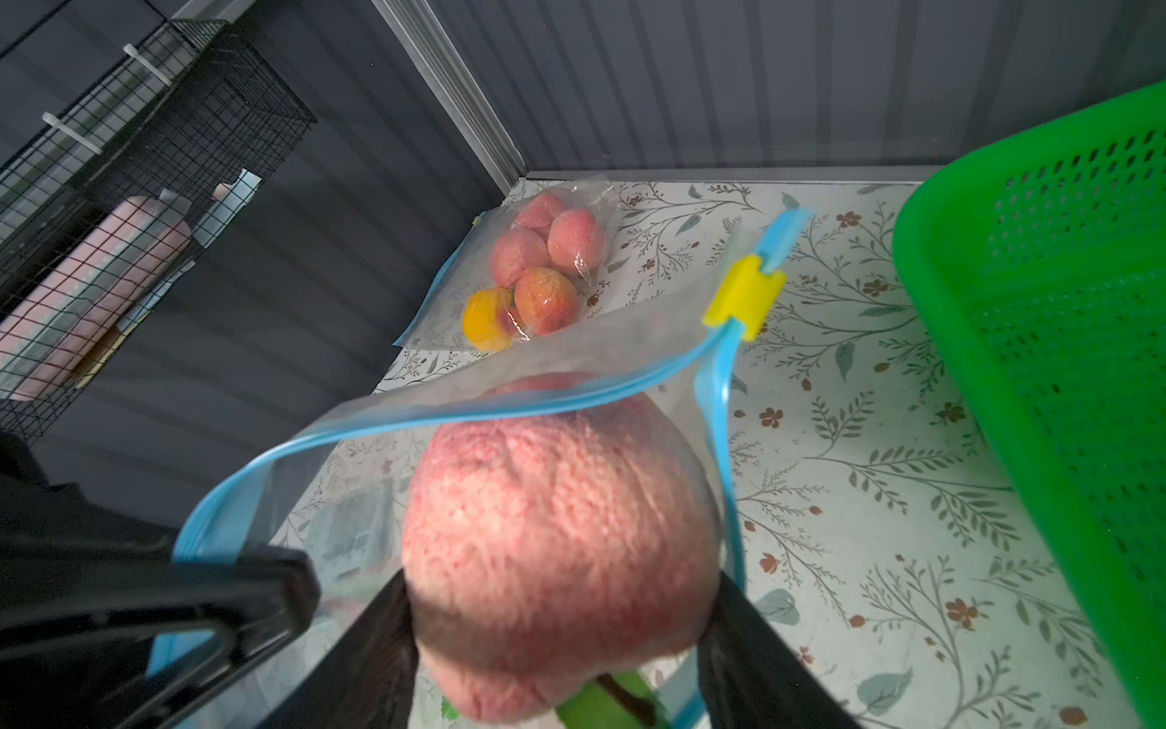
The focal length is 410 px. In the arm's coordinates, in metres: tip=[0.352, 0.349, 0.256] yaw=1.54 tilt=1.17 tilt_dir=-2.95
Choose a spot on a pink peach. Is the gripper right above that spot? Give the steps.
Pink peach: at (555, 544)
Where the gripper would land: (567, 590)
Gap right in the picture: about 0.010 m, after correcting for the viewing angle (in raw pixels, the point is left of the landing spot)
Gap up in the picture: about 0.003 m
Picture right, in the arm's axes = (cos(yaw), sin(yaw)) = (cos(1.54), sin(1.54)) = (0.031, 1.000)
Picture up, in the arm's axes = (-sin(yaw), cos(yaw)) = (-1.000, 0.031)
Move = gap right * picture right + gap up * picture up = 0.010 * (0.031, 1.000) + 0.003 * (-1.000, 0.031) = (-0.003, 0.010) m
Goal = tip + move = (0.352, 0.349) + (-0.003, 0.010) = (0.349, 0.359) m
Distance to move = sqrt((-0.003)^2 + 0.010^2) = 0.010 m
Lined up (within 0.02 m)? 0.010 < 0.02, so yes
